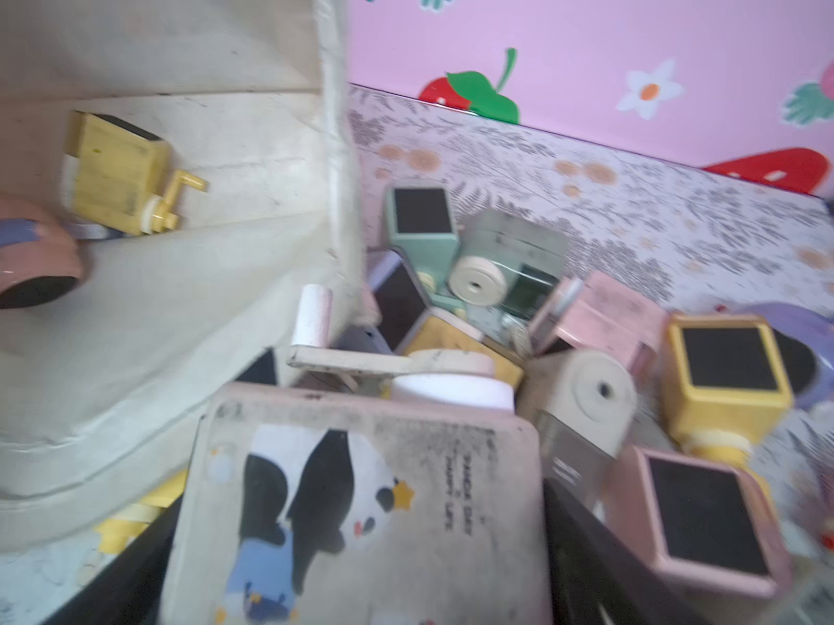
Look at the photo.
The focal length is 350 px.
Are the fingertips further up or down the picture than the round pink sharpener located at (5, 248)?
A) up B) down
B)
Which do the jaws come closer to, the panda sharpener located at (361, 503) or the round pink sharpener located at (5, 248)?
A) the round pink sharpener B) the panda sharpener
B)
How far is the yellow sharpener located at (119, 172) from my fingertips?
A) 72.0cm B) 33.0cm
B)
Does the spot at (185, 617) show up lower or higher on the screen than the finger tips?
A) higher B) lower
B)
